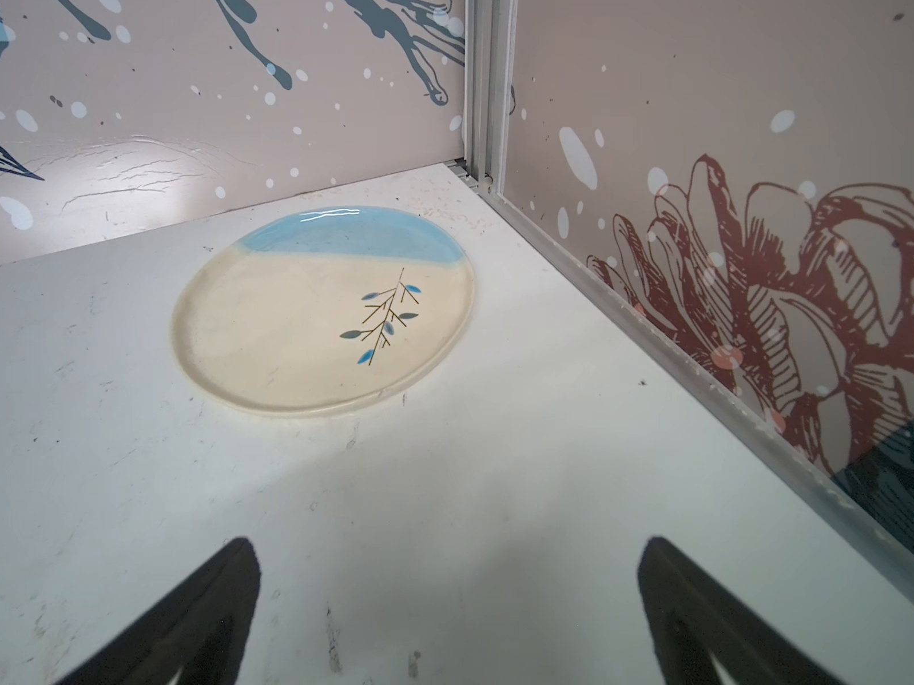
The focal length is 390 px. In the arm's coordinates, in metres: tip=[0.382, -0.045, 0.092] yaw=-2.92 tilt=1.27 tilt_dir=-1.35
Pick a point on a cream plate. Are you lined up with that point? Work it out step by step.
Cream plate: pixel (283, 331)
Spot straight below the gripper: (447, 636)
Offset right in the image ≈ -0.111 m
Offset up in the image ≈ 0.154 m
Image right, in the arm's axes = (cos(yaw), sin(yaw)) = (cos(-2.92), sin(-2.92)) = (-0.976, -0.220)
Image up, in the arm's axes = (-sin(yaw), cos(yaw)) = (0.220, -0.976)
Move = offset right × image right + offset up × image up = -0.111 × (-0.976, -0.220) + 0.154 × (0.220, -0.976) = (0.142, -0.126) m
Goal = tip + move = (0.382, -0.045) + (0.142, -0.126) = (0.524, -0.171) m
Length of the move = √(0.142² + (-0.126)²) = 0.190 m
Lined up (within 0.02 m)? 0.190 ≥ 0.02, so no
